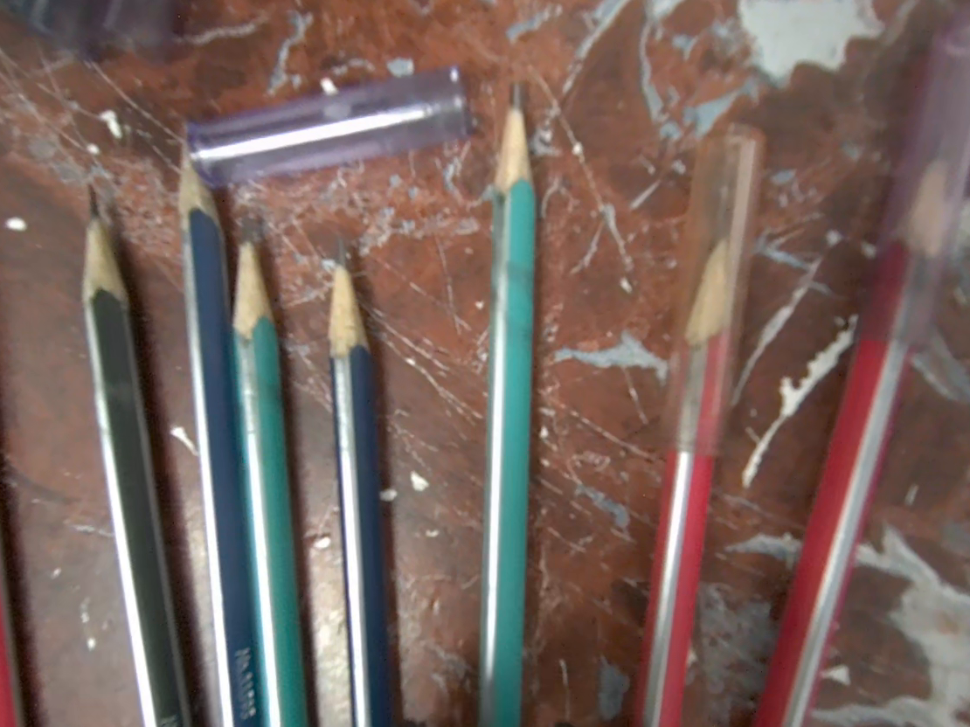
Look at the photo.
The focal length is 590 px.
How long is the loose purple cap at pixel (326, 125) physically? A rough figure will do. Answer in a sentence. Along its longest axis, the loose purple cap at pixel (326, 125) measures 47 mm.
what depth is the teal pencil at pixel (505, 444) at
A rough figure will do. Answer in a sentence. The z-distance from the camera to the teal pencil at pixel (505, 444) is 99 mm.
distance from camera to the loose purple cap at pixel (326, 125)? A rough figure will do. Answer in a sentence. The camera is separated from the loose purple cap at pixel (326, 125) by 95 mm.
